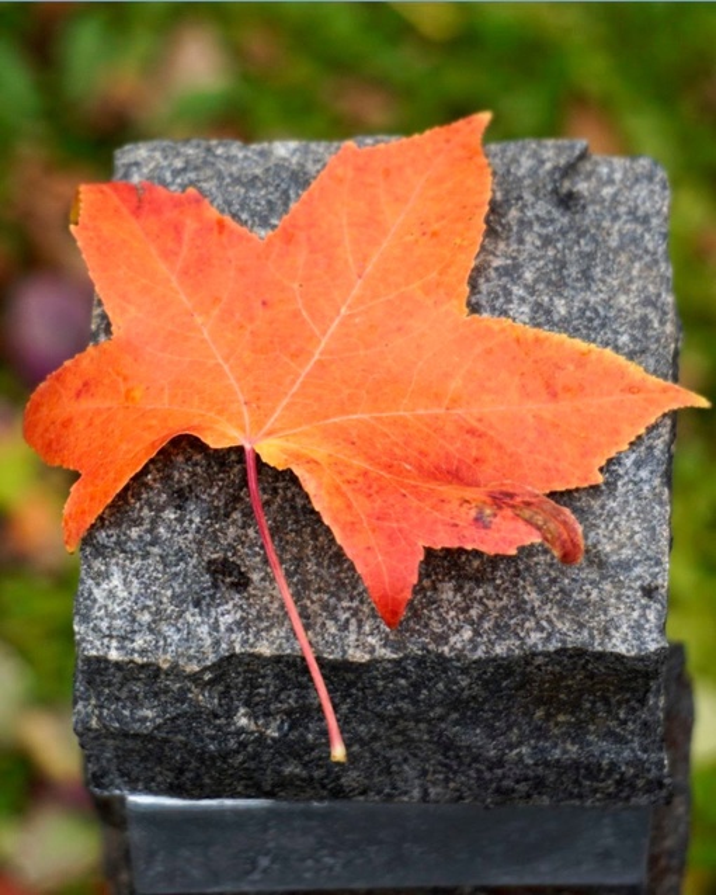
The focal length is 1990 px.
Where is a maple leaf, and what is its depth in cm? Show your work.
Location: (340, 363)
Edge pixels: (110, 312), (705, 402)
Apparent size = √((705 − 110)² + (402 − 312)²) = 602 px
Actual size ≈ 11.9 cm
Depth = focal length × actual size / apparent size = 1990 × 11.9 / 602 = 39.3 cm
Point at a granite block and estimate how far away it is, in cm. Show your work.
Location: (468, 618)
Edge pixels: (226, 793), (664, 180)
Apparent size = √((664 − 226)² + (793 − 180)²) = 753 px
Actual size ≈ 14.9 cm
Depth = focal length × actual size / apparent size = 1990 × 14.9 / 753 = 39.4 cm
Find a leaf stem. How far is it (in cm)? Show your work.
Location: (292, 613)
Edge pixels: (244, 447), (343, 759)
Apparent size = √((343 − 244)² + (759 − 447)²) = 327 px
Actual size ≈ 6.0 cm
Depth = focal length × actual size / apparent size = 1990 × 6.0 / 327 = 36.5 cm
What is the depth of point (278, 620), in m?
0.39
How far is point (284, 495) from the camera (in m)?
0.40
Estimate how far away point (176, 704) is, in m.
0.39
